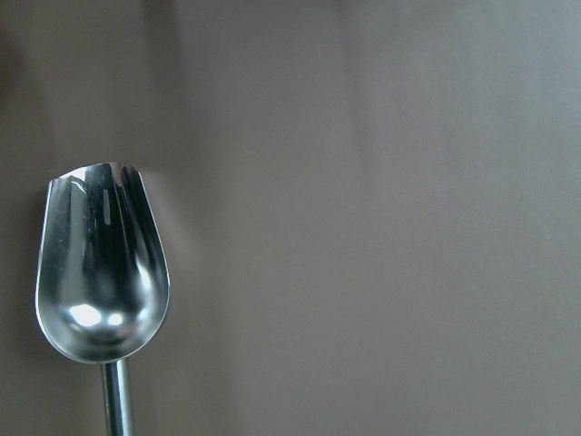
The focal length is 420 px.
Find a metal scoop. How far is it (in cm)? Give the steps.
Pixel: (101, 281)
Endpoints: (35, 299), (169, 299)
Size in the image = 169 - 35 = 134 px
Physical size ≈ 9.3 cm
Depth = focal length · physical size / size in the image = 420 · 9.3 / 134 = 29.1 cm
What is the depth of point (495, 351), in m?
0.34
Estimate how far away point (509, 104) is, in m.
0.33
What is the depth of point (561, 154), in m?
0.33
